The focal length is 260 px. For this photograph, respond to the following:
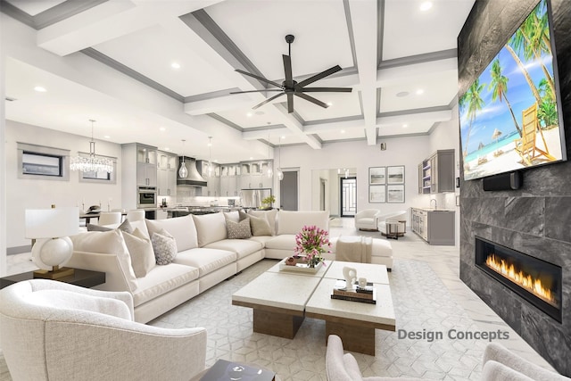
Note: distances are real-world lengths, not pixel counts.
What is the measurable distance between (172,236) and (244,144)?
4856 millimetres

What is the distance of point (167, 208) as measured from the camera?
25.9ft

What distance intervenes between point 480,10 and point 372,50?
1.06 m

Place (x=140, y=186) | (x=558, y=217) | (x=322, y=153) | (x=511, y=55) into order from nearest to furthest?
(x=558, y=217)
(x=511, y=55)
(x=140, y=186)
(x=322, y=153)

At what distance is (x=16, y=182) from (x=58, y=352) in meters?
6.72

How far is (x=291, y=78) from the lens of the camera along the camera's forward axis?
3219 mm

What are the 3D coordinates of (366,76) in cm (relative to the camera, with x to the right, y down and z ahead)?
(117, -165, 374)

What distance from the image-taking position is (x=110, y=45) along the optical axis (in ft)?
10.7

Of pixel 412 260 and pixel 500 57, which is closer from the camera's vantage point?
pixel 500 57

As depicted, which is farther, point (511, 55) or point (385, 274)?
point (385, 274)

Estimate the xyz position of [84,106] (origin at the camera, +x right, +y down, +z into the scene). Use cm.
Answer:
(-340, -142, 437)

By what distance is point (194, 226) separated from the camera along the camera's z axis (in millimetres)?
3791

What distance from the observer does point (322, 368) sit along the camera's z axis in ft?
5.68

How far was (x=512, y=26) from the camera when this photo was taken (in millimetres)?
2119

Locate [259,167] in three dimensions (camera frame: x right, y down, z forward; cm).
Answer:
(-103, -91, 1014)

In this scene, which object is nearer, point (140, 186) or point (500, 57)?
point (500, 57)

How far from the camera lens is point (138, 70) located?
390 centimetres

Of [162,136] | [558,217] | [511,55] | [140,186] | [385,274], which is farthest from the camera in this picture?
[140,186]

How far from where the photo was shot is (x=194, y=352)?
1146 mm

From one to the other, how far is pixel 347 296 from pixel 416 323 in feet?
2.69

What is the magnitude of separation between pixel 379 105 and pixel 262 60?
10.2 ft

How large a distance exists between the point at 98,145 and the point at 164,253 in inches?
233

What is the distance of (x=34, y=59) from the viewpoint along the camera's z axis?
288 cm
